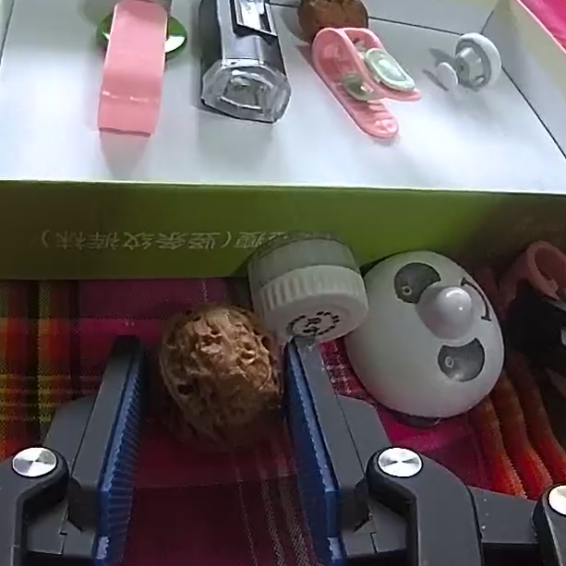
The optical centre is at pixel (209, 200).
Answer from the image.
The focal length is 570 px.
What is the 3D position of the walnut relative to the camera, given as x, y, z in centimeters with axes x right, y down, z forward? (0.1, 3.1, 10.5)
